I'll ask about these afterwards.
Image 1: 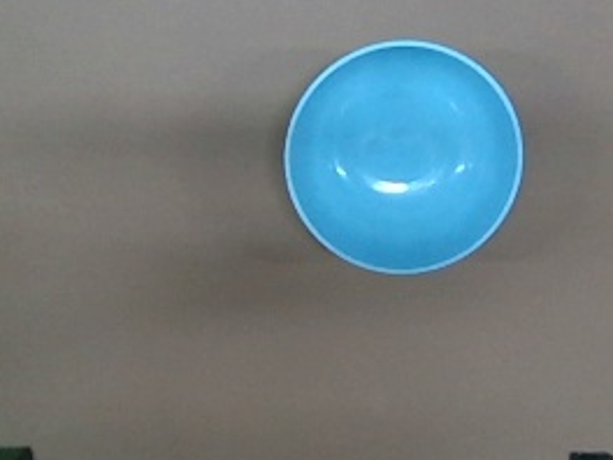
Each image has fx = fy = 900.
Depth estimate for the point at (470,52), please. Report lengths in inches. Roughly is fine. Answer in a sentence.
That's 21 in.
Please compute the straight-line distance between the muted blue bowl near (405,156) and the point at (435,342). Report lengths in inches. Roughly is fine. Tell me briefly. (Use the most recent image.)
Close to 5 in.
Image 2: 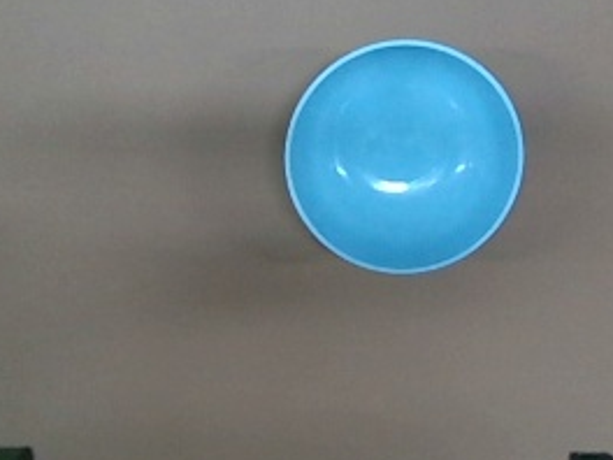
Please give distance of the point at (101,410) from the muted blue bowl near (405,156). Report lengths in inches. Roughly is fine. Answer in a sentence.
They're about 10 in apart.
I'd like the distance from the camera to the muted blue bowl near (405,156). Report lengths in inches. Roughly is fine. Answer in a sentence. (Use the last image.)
Its depth is about 21 in.
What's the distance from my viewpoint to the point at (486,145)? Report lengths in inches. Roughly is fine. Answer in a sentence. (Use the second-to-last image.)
That's 20 in.
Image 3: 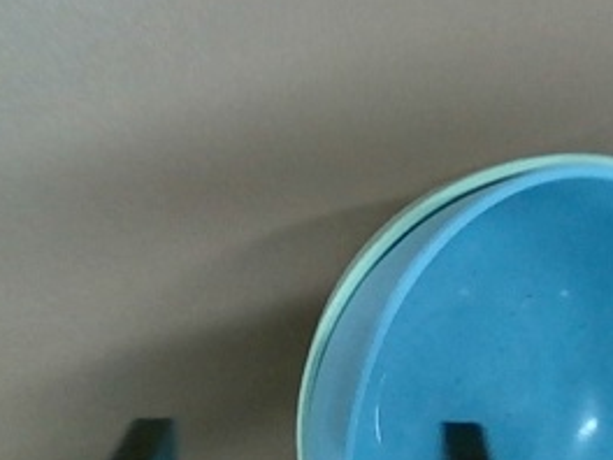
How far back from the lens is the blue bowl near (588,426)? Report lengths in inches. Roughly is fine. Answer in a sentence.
Its depth is about 11 in.
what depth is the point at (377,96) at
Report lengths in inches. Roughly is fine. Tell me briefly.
Estimated at 10 in.
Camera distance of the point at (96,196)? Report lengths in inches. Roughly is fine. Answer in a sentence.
The point at (96,196) sits about 10 in away.
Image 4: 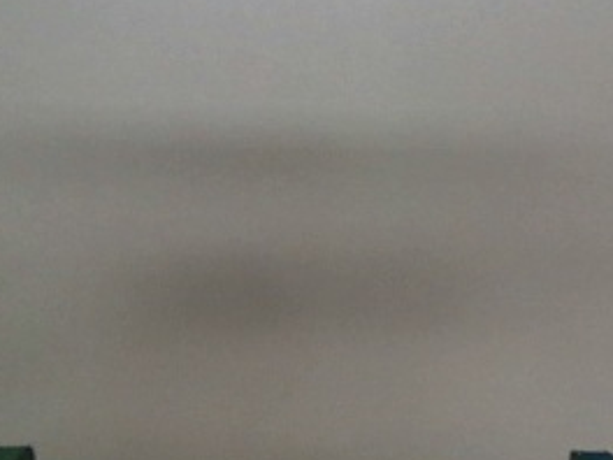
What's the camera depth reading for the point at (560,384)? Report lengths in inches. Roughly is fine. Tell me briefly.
23 in from the camera.
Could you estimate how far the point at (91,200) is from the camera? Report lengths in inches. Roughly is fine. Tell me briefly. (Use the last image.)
22 in.
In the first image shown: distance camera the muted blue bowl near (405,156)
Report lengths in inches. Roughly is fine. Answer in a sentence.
I'd say 21 in.
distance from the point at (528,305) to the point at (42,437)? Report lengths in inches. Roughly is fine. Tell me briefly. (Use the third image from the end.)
~13 in
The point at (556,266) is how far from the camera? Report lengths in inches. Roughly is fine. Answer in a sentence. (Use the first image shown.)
That's 23 in.
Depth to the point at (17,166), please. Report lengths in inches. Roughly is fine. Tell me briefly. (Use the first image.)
About 22 in from the camera.
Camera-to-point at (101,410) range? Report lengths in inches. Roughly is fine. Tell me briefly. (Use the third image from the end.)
About 24 in.
